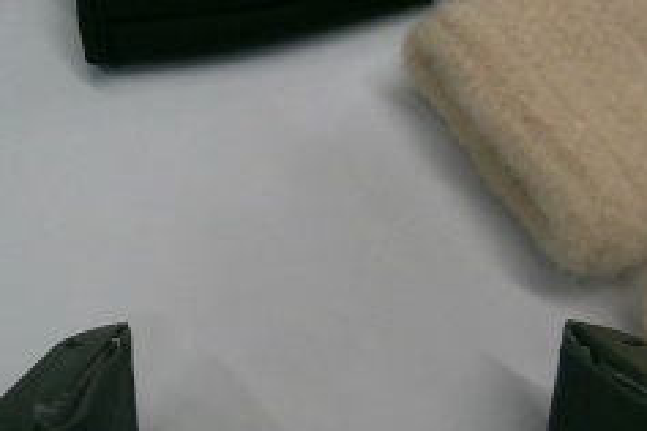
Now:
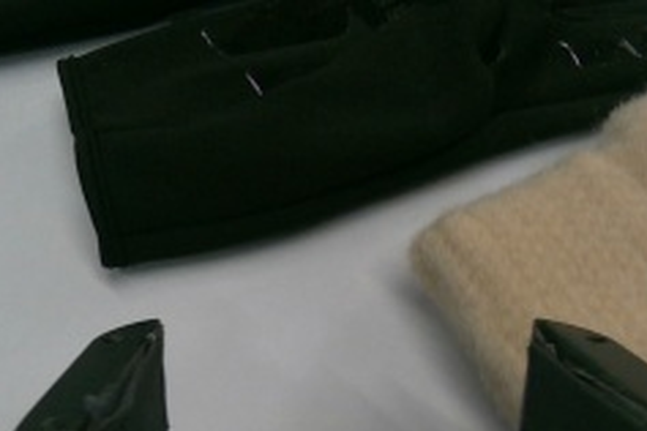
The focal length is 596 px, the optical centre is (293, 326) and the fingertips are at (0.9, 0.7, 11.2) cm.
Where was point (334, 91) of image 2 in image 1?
out of view
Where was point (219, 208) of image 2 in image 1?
[213, 5]
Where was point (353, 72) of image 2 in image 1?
out of view
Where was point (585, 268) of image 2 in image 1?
[579, 47]
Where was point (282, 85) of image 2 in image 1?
out of view
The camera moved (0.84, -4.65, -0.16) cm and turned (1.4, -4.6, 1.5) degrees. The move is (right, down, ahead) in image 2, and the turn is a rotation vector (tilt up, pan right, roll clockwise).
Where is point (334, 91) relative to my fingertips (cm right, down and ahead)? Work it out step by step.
Same point in image 1: out of view, so can't triangulate
Depth by eye ≈ 16.0 cm
Right of the camera = (x - centre x) × depth / focal length = (334 - 293) × 16.0 / 596 = 1.1 cm
Down from the camera = (y - centre y) × depth / focal length = (91 - 326) × 16.0 / 596 = -6.3 cm
Offset = (right, down, depth) - fingertips = (1.1, -6.3, 16.0) - (0.9, 0.7, 11.2) = (0.2, -7.0, 4.8) cm
Between the fingers? no
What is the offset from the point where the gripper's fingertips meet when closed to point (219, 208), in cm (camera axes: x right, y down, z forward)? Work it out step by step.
Same point in image 1: (213, 5)
Lens distortion: small
With the camera's turn undone = (213, 5) rotated by (-1.4, 4.6, -1.5) degrees = (254, 28)
Shift in y = 28 - 208 = -180 px
Pixels from centre = 28 - 326 = -298 px
Depth = (focal length × move down - pixels from centre × move ahead) / shift = (596 × (-4.65) - (-298) × (-0.16)) / (-180) = (-2771.4 - 47.68) / (-180) = -2819.08 / (-180) = 15.7 cm
Right of the camera = (x - centre x) × depth / focal length = (219 - 293) × 15.7 / 596 = -1.9 cm
Down from the camera = (y - centre y) × depth / focal length = (208 - 326) × 15.7 / 596 = -3.1 cm
Offset = (right, down, depth) - fingertips = (-1.9, -3.1, 15.7) - (0.9, 0.7, 11.2) = (-2.8, -3.8, 4.5) cm
Between the fingers? no
